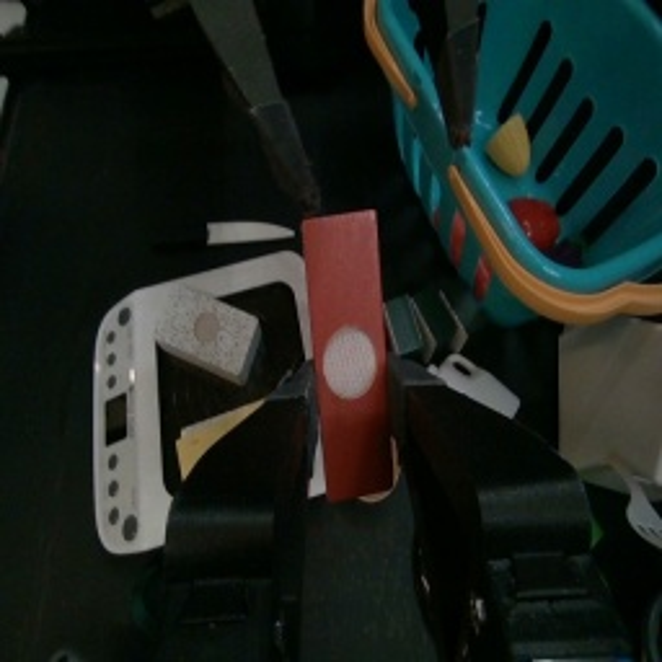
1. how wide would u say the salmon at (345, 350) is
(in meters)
It's about 0.023 meters across.
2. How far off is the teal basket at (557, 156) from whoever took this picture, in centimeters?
36.9 centimeters, roughly.
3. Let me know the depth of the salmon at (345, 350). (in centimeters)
That's 13.2 centimeters.
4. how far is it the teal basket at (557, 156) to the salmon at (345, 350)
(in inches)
It comes to 13.2 inches.
